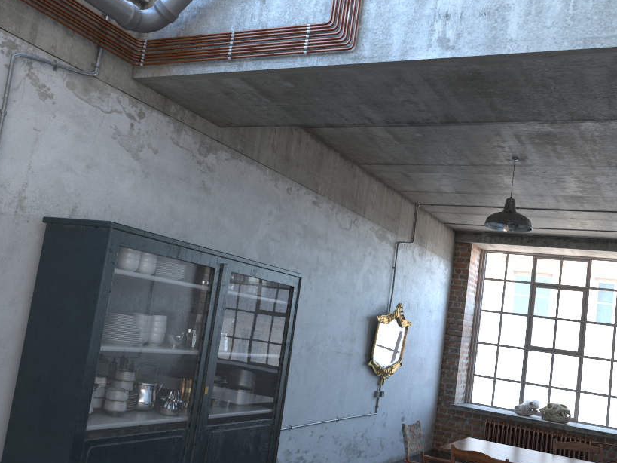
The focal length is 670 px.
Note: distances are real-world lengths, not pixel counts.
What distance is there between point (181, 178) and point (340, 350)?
3.62 m

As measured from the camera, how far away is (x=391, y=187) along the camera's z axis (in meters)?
9.27

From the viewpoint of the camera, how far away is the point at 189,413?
474 centimetres

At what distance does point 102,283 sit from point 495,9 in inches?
107

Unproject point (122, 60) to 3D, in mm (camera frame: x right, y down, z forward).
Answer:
(-1312, -1204, 4781)

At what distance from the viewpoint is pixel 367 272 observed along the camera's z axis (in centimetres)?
872

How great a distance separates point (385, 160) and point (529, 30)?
4438mm

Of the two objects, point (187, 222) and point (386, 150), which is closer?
point (187, 222)

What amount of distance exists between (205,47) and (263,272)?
1.83 meters

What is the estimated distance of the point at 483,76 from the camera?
3904 millimetres

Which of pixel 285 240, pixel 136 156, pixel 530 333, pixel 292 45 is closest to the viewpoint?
pixel 292 45

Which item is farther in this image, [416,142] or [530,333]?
[530,333]

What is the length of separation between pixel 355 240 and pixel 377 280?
0.94m

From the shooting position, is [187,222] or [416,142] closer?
[187,222]

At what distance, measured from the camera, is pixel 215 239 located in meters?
5.84

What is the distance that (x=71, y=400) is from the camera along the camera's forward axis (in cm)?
384

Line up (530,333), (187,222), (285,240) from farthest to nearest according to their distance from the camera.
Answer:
(530,333), (285,240), (187,222)

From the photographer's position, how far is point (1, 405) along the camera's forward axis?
4.08 m

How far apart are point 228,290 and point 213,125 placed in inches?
59.3

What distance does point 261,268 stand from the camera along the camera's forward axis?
5408 mm

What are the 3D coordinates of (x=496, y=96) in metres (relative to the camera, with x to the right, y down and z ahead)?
(1.18, -0.85, 4.17)

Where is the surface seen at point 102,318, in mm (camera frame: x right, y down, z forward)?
(-1208, 512, 3956)

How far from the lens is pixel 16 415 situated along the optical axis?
403cm
